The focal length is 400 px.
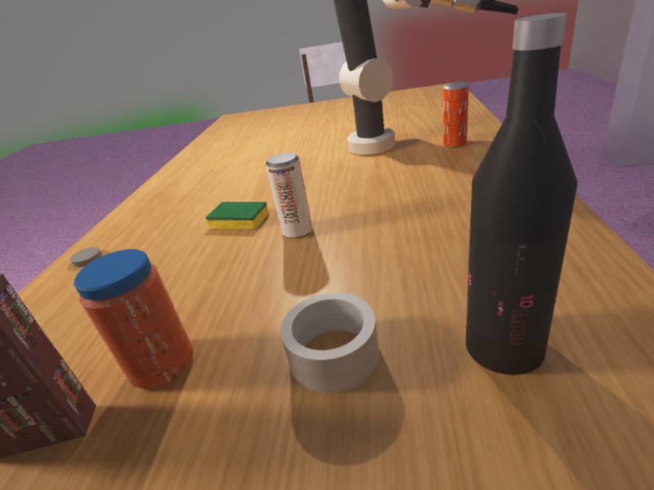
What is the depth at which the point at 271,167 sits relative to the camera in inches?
23.92

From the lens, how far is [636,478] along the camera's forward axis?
11.61 inches

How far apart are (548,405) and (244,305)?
364 mm

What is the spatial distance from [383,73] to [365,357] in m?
0.694

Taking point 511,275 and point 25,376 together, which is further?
point 25,376

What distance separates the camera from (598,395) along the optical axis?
13.95 inches

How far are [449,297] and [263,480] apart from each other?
289 mm

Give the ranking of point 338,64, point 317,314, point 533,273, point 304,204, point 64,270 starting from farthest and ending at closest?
point 338,64, point 64,270, point 304,204, point 317,314, point 533,273

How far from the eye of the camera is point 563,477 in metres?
0.303

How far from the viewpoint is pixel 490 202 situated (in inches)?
12.09

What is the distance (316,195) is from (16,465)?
23.40 inches

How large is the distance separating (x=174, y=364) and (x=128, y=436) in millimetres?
77

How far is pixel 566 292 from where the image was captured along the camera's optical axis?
18.44 inches

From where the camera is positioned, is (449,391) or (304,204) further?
(304,204)

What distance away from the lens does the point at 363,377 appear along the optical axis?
40.3cm

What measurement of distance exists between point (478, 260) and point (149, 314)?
0.316 metres

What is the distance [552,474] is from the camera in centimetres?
30.6

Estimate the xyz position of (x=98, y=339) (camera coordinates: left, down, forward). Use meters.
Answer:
(0.301, 0.124, 0.527)

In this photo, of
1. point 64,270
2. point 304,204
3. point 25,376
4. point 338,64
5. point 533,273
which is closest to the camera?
point 533,273

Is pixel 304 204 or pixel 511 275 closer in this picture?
pixel 511 275

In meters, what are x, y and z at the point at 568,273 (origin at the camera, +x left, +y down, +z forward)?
(-0.299, 0.036, 0.495)

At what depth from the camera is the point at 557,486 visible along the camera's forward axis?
0.980 feet

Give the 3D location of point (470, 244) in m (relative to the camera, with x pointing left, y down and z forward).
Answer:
(-0.127, 0.000, 0.356)
